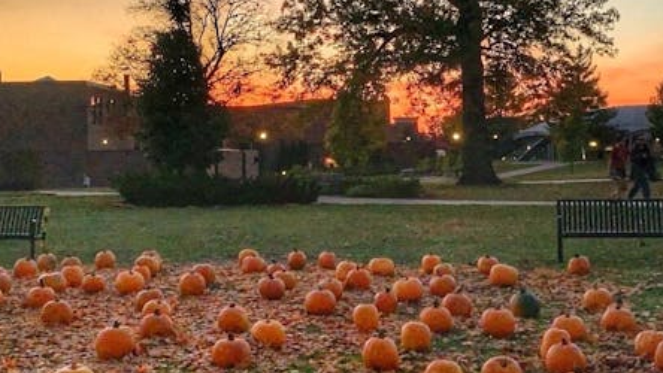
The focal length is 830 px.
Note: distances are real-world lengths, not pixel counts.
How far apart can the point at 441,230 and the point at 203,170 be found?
48.4ft

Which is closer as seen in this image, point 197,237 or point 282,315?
point 282,315

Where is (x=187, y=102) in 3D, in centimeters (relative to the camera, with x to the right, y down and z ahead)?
(-517, -304, 3005)

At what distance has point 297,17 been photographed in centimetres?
3083

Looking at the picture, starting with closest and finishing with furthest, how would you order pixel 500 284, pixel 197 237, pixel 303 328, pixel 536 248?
pixel 303 328 < pixel 500 284 < pixel 536 248 < pixel 197 237

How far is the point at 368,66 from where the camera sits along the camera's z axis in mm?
30059

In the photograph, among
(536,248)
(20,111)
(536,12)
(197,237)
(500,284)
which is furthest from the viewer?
(20,111)

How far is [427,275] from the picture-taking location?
35.8 feet

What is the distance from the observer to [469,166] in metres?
33.4

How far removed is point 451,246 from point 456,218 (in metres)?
5.52

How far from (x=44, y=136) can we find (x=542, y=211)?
36.2 metres

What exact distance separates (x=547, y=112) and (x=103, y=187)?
2779cm

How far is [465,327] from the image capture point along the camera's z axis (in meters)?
8.00

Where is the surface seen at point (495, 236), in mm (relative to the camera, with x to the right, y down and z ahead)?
(3167, 965, 16029)

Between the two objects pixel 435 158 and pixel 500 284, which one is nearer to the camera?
pixel 500 284

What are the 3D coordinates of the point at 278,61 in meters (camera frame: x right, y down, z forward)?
(-1.99, -4.70, 31.30)

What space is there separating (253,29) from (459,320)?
2950cm

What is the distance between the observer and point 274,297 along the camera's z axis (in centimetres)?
946

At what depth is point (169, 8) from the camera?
31430 mm

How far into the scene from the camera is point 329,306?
336 inches

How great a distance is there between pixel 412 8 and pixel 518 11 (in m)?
3.93

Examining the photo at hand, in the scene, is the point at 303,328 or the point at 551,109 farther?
the point at 551,109

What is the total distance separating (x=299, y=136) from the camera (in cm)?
6091
